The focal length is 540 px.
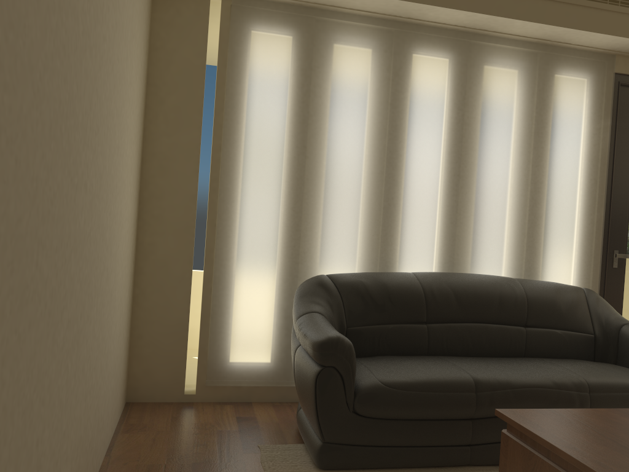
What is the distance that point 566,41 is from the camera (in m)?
3.87

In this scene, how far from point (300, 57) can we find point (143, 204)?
138 cm

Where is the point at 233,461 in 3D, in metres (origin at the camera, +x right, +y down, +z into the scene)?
(-0.39, 1.09, 2.63)

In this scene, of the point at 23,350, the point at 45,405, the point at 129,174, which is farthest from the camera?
the point at 129,174

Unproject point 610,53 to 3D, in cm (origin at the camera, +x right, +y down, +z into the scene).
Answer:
(219, -135, 402)

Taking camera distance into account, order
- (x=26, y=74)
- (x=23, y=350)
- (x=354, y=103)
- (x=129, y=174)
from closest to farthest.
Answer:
1. (x=26, y=74)
2. (x=23, y=350)
3. (x=129, y=174)
4. (x=354, y=103)

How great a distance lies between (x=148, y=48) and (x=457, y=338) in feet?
8.49

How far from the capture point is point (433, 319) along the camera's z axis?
131 inches

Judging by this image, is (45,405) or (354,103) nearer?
(45,405)

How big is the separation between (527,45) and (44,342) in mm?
3713

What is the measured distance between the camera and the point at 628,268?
13.8 ft

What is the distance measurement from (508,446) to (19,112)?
1.97 metres

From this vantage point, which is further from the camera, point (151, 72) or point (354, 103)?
point (354, 103)

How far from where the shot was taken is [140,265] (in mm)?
3376

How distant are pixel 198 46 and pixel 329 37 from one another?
853 mm

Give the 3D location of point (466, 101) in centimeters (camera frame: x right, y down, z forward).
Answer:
(106, -94, 380)

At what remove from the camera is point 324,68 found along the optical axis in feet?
11.7

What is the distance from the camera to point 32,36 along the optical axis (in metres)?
1.13

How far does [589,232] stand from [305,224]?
214 centimetres

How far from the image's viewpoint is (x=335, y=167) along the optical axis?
3606 mm

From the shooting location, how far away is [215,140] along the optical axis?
346cm

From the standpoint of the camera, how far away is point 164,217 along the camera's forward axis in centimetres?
340
